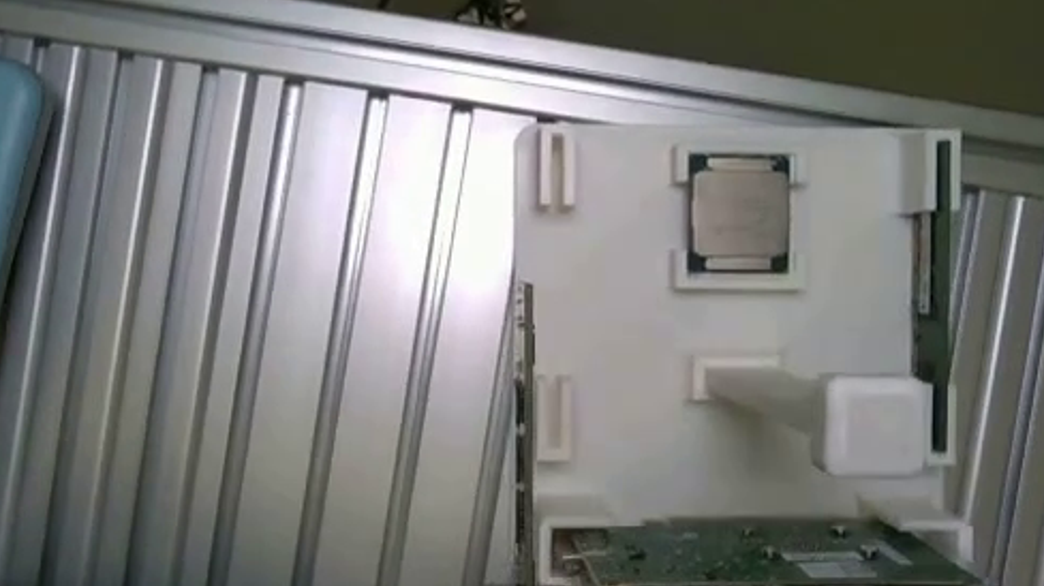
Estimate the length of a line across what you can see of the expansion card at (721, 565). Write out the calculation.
True size ≈ 15.2 cm
Edges: (565, 565), (957, 565)
Size in pixels = 957 − 565 = 392 px
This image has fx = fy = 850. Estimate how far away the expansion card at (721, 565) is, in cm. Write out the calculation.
Depth = focal length × true size / size in pixels = 850 × 15.2 / 392 = 33.0 cm
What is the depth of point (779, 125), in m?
0.393
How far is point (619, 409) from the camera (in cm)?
38.2
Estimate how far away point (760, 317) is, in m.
0.379
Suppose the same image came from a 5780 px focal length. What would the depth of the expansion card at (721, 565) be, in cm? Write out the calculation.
Depth = focal length × true size / size in pixels = 5780 × 15.2 / 392 = 224.1 cm
